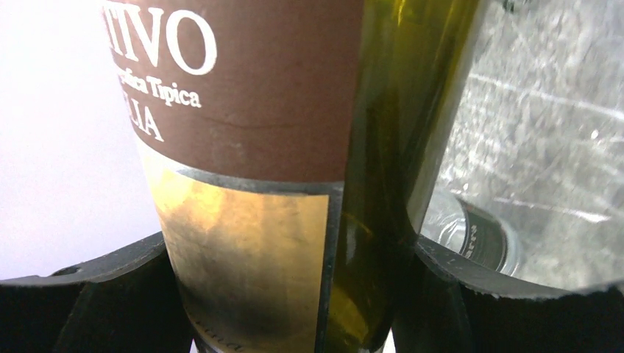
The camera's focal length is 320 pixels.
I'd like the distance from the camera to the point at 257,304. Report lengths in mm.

Roughly 69 millimetres from the viewpoint.

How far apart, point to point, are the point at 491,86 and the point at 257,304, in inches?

approx 19.1 inches

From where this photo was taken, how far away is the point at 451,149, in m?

About 0.463 metres.

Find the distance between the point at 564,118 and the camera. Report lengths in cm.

It's 35.3 centimetres away.

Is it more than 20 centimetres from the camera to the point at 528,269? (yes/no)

yes

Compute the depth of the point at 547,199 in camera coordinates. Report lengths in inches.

About 13.4 inches from the camera.

